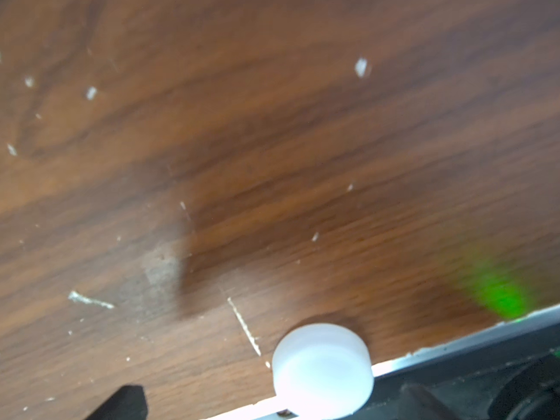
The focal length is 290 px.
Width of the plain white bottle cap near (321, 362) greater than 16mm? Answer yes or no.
Yes

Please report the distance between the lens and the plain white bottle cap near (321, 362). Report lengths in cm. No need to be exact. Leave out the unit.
11

